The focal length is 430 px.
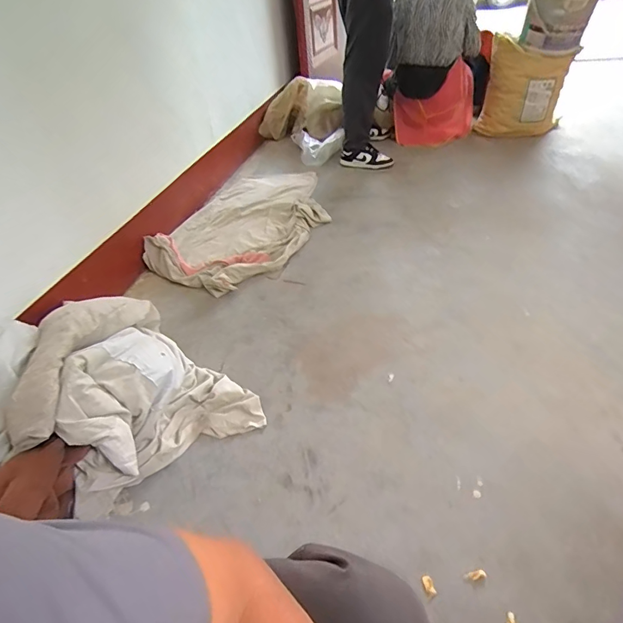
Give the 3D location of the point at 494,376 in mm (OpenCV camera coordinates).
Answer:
(457, 161, 1063)

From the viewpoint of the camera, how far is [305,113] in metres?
2.70

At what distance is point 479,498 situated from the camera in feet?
2.82

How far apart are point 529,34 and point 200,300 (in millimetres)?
2168

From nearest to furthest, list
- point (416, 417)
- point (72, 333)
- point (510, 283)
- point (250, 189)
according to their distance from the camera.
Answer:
point (72, 333), point (416, 417), point (510, 283), point (250, 189)

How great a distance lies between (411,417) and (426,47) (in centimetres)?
208.0

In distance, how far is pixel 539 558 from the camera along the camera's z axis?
30.06 inches

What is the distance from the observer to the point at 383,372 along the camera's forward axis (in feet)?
3.71

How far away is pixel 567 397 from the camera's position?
1011mm

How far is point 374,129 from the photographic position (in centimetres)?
247.0

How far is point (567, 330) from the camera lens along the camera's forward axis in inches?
45.22

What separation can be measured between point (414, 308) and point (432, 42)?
5.564 feet

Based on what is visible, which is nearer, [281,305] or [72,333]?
[72,333]

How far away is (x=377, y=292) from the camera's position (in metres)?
1.38

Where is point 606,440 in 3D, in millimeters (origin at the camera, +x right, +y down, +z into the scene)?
(650, 285, 937)

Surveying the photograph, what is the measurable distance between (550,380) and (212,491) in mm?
841

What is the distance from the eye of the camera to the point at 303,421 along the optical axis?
3.371ft

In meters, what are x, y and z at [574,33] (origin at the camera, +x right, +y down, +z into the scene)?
(1.301, -1.373, 2.100)

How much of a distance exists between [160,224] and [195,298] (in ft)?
1.54

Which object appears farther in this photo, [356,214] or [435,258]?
[356,214]

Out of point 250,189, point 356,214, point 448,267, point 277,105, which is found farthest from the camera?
point 277,105

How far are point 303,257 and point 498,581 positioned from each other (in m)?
1.13

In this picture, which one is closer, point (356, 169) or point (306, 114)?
point (356, 169)
